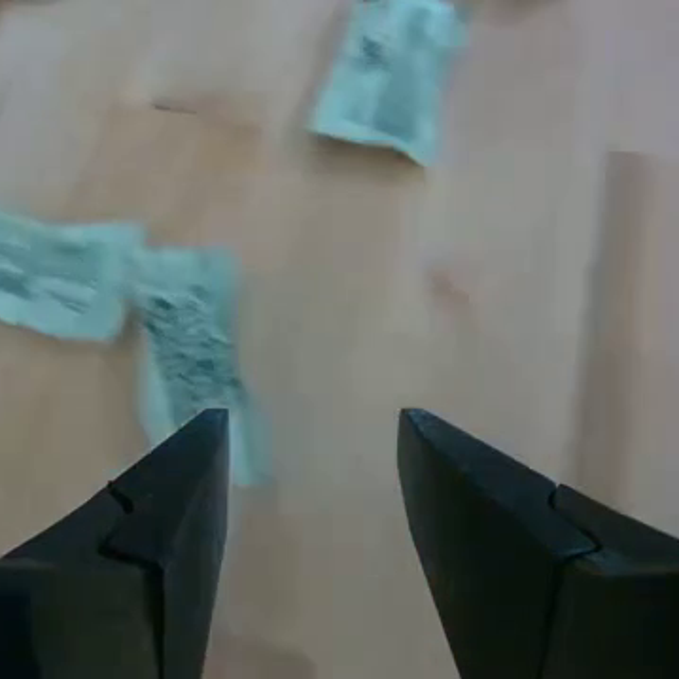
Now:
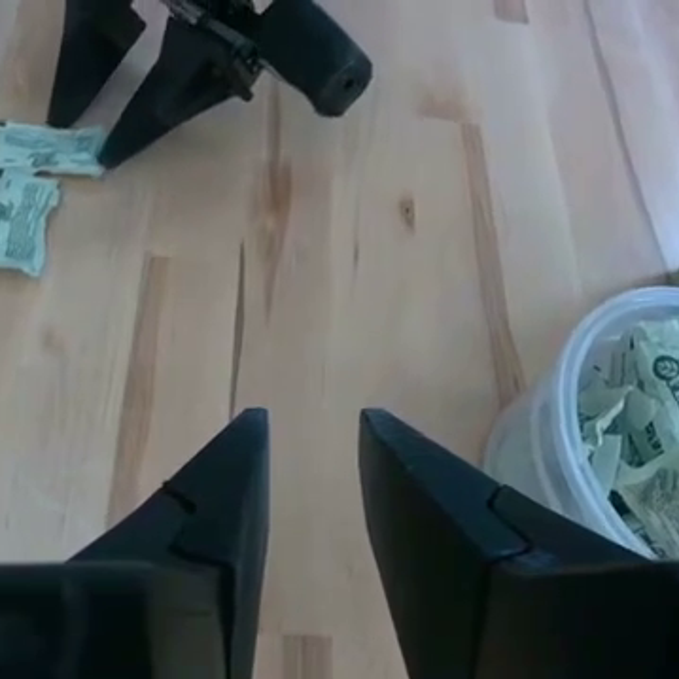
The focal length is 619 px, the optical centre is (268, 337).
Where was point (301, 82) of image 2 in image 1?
moved
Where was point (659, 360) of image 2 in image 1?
out of view
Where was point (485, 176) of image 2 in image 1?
out of view
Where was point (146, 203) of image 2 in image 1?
[602, 54]
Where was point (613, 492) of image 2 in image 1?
out of view
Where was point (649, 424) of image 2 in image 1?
out of view
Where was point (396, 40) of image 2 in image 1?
out of view
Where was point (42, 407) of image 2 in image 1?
[434, 398]
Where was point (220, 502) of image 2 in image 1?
on the gripper
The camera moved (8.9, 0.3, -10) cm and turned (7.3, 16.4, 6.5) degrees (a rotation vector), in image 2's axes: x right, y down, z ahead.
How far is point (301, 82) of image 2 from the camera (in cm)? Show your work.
Same point in image 1: it moved, so can't triangulate
Depth by eye ≈ 24.7 cm
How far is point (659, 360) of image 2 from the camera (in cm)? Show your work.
Same point in image 1: out of view, so can't triangulate
Depth by eye ≈ 20.0 cm
